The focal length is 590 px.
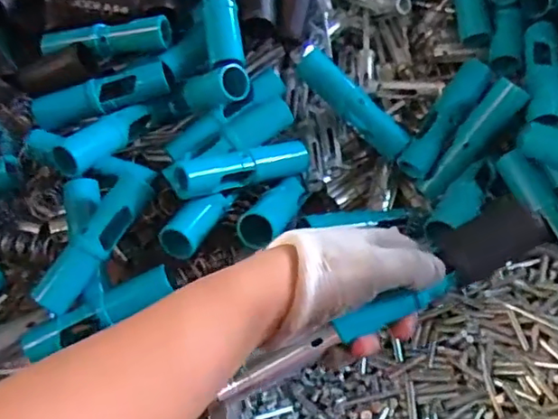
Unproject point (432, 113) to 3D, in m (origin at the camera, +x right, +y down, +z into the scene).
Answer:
(0.135, -0.085, 0.517)

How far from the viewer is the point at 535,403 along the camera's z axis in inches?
14.18

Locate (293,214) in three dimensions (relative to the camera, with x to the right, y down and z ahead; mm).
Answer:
(13, 4, 493)

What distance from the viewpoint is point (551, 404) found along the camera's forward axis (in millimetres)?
359

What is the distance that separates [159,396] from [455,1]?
45.2cm

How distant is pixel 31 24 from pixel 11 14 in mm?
25

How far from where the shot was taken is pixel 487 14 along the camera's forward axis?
53.1 centimetres

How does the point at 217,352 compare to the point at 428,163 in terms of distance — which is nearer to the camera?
the point at 217,352

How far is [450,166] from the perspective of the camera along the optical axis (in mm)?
507

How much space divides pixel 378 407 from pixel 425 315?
0.239 ft

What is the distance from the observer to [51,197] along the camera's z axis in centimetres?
50.1

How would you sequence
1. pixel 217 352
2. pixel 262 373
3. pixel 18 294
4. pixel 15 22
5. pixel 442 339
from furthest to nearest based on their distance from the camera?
pixel 15 22, pixel 18 294, pixel 442 339, pixel 262 373, pixel 217 352

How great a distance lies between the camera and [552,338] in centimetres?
38.2

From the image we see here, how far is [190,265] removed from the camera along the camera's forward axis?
17.32 inches

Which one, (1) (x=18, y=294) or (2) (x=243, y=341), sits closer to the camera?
(2) (x=243, y=341)

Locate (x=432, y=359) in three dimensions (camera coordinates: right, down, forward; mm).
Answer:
(101, 99, 386)

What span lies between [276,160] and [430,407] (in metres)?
0.23

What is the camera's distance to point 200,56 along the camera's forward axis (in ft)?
1.67

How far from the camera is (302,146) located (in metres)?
0.51

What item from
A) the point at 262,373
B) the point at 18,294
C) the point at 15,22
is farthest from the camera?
the point at 15,22

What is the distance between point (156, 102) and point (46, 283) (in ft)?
0.57

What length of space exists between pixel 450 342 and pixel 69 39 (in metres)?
0.41

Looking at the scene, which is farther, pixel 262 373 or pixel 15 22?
pixel 15 22
